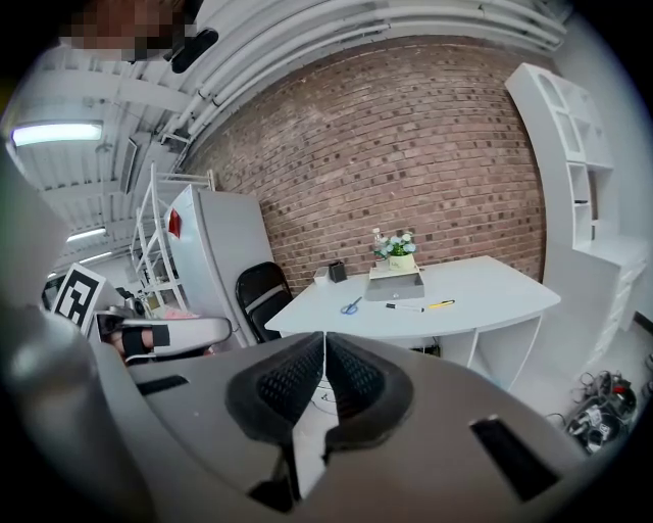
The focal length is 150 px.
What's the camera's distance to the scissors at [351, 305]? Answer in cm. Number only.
64
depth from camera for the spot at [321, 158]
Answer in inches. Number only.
38
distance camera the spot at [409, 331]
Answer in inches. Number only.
16
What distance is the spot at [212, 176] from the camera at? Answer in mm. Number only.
1250
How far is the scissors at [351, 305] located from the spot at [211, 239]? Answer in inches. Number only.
32
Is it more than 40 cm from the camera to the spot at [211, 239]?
Yes.
